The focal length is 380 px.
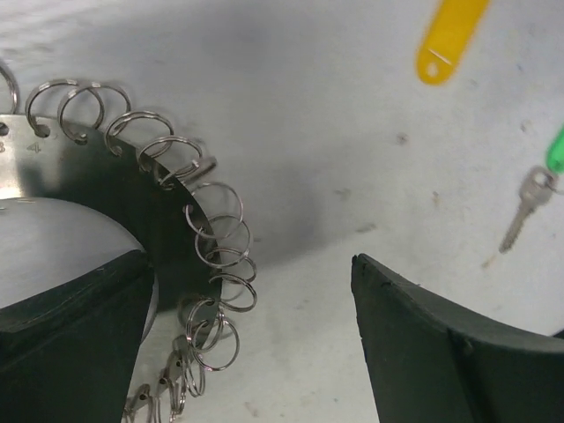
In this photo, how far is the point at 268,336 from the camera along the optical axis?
7.42 inches

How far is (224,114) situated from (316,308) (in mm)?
108

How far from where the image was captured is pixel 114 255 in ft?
0.47

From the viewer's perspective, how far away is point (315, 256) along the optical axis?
0.18 metres

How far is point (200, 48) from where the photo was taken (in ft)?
0.43

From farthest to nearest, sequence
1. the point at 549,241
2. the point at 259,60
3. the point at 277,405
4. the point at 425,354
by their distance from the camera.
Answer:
the point at 549,241
the point at 277,405
the point at 259,60
the point at 425,354

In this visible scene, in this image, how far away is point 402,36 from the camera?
0.525ft

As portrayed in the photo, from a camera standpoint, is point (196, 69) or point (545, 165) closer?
point (196, 69)

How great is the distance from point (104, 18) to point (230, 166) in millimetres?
65

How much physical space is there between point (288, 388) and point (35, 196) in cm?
15.7

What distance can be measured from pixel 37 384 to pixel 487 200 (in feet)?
0.72

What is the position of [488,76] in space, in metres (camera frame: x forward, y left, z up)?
(0.184, -0.097, 0.064)

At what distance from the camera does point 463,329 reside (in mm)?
78

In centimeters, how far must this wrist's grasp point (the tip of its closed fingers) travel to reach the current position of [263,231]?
2.1

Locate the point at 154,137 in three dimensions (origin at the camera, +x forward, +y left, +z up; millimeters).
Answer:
(136, 46, 27)

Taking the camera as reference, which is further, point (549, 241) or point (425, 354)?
point (549, 241)

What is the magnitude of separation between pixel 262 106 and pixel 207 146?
2.6 cm

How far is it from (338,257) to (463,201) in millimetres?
77

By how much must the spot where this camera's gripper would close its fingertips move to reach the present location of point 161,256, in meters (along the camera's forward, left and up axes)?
(0.003, 0.036, 0.000)

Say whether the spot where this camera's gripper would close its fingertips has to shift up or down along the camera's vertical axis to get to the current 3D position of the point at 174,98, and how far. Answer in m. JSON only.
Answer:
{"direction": "up", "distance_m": 0.059}

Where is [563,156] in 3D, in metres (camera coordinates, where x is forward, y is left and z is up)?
(0.222, -0.159, 0.031)

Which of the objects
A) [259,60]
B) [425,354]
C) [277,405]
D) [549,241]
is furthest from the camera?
[549,241]

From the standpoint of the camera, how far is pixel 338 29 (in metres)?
0.15

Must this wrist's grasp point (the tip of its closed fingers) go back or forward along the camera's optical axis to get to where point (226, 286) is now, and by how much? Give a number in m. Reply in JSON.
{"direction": "forward", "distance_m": 0.020}

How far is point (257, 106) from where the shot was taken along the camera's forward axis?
0.480 ft

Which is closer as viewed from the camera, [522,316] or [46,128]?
[46,128]

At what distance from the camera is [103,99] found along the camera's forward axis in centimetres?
12.5
